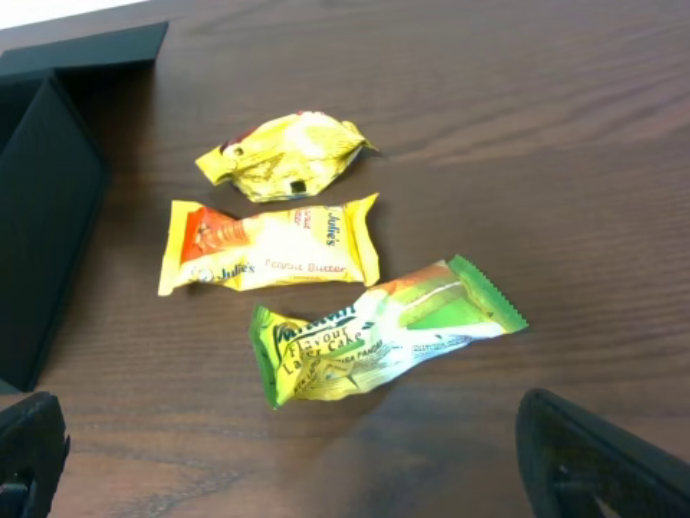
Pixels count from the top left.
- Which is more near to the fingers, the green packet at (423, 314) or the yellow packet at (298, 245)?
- the green packet
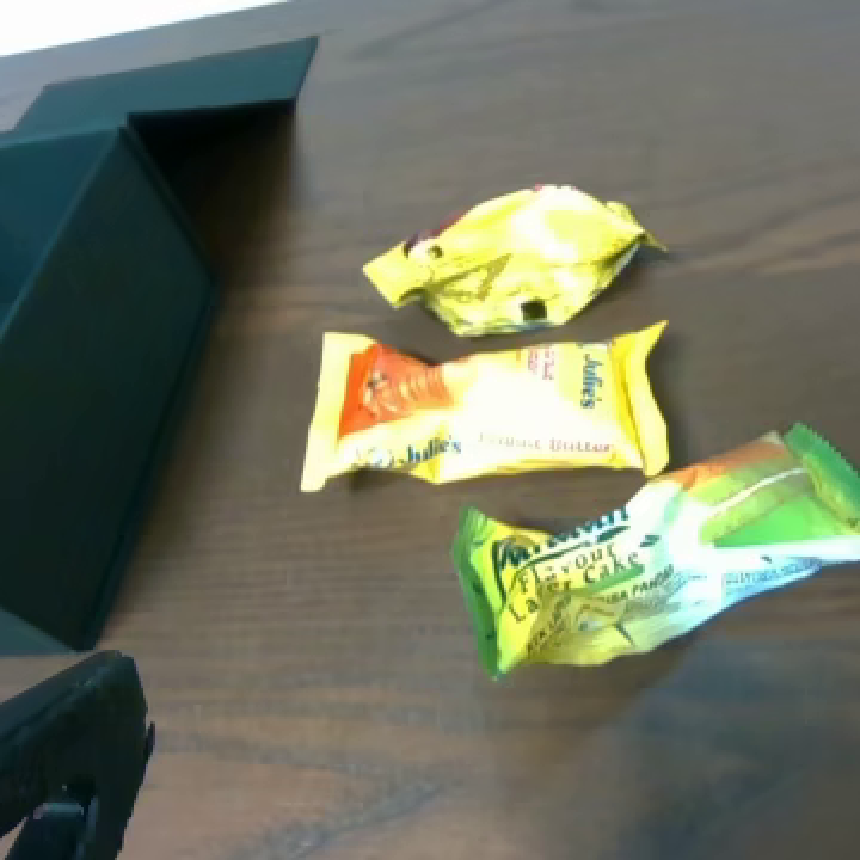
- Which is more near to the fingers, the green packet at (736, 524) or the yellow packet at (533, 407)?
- the green packet
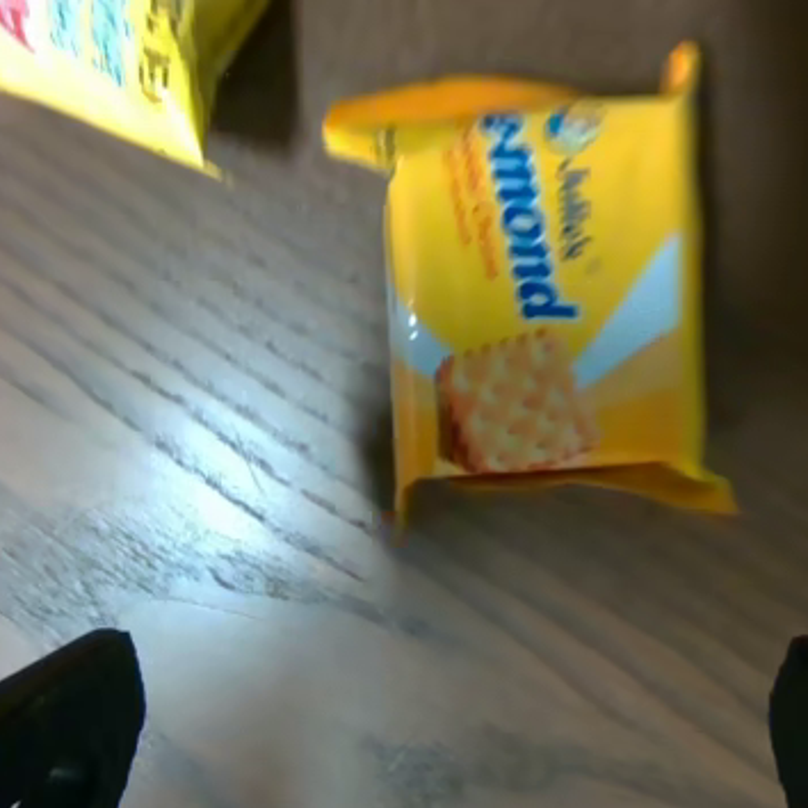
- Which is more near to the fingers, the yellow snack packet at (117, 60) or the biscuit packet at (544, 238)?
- the biscuit packet
